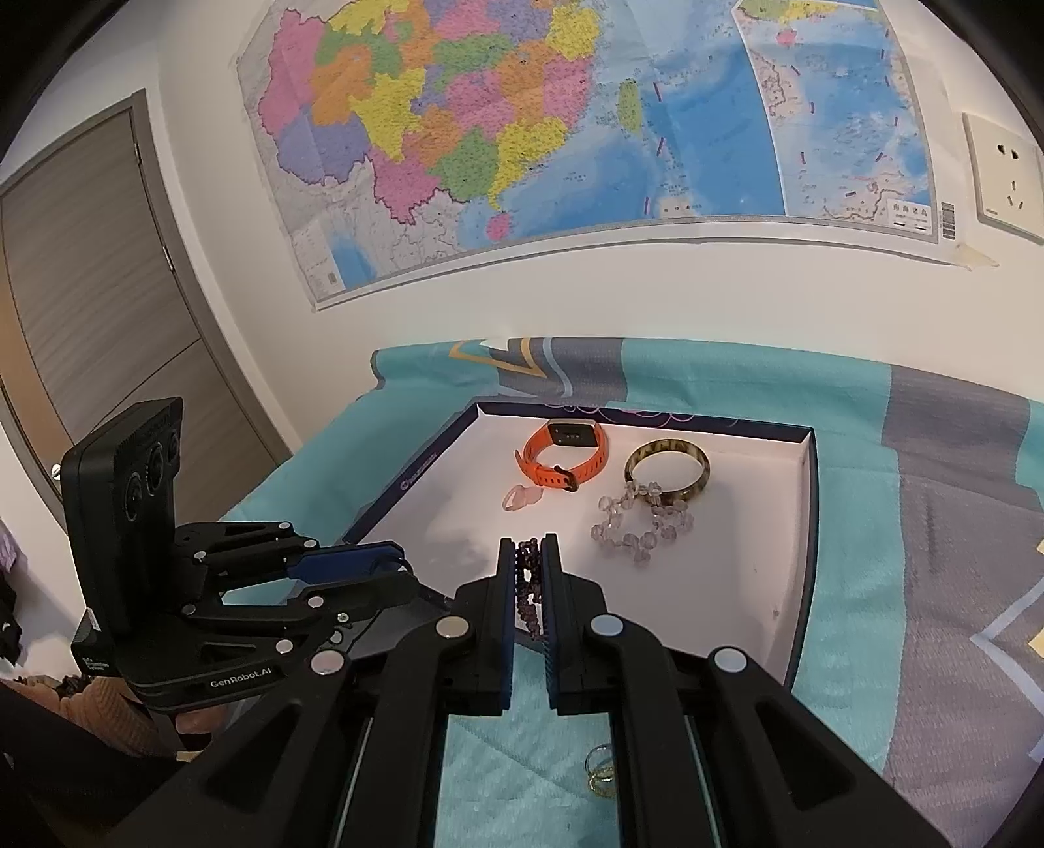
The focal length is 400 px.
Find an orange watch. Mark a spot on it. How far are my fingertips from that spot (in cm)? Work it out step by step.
Where the fingertips would meet: pixel (527, 561), depth ≈ 12.9 cm
Orange watch: pixel (574, 434), depth ≈ 31.9 cm
Ahead = object depth - fingertip depth = 31.9 - 12.9 = 19.0 cm
Right of the fingertips ≈ 3.9 cm
Down from the fingertips ≈ -5.0 cm
Straight-line distance = √(ahead² + right² + down²) = √(19.0² + 3.9² + (-5.0)²) = 20.0 cm
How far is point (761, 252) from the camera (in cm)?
24.6
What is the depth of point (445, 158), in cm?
33.7
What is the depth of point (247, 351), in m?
1.14
